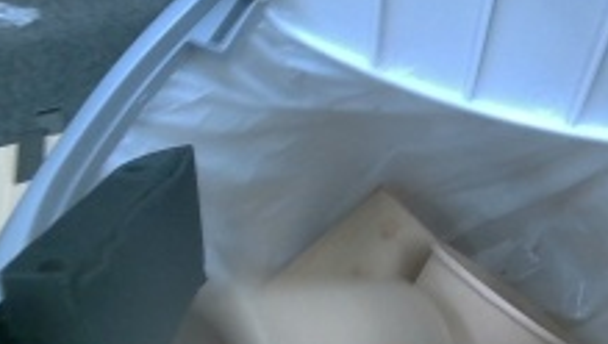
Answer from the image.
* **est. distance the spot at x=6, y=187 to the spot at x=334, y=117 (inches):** 12.8
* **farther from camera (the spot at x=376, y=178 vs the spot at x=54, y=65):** spot at x=54, y=65
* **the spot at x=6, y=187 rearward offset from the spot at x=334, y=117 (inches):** 9.1
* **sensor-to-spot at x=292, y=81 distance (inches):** 8.3
